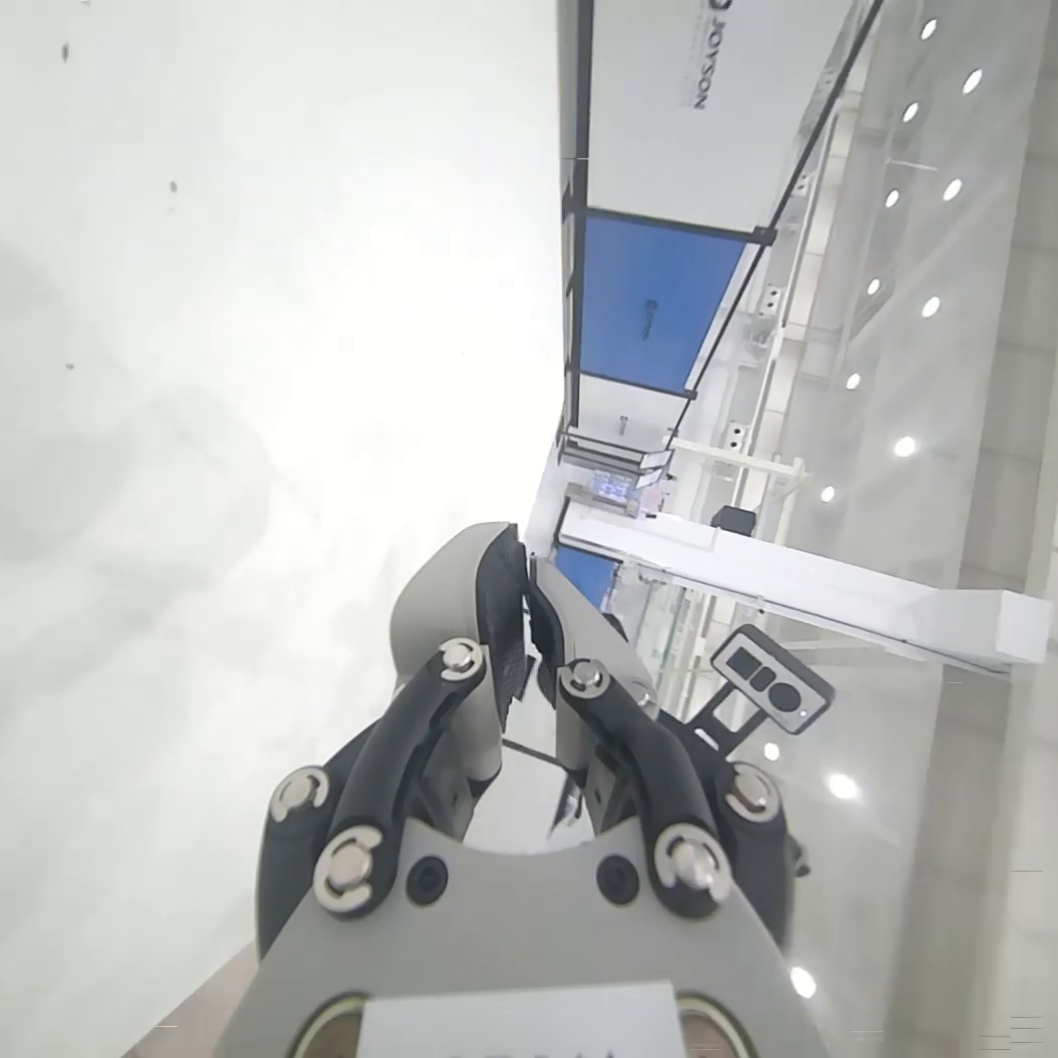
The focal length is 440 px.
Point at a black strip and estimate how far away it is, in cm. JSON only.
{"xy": [763, 236], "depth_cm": 164.7}
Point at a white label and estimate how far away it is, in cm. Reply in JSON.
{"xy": [616, 1019], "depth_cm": 4.7}
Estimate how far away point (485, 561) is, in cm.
11.1
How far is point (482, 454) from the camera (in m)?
0.431
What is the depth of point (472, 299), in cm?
28.3
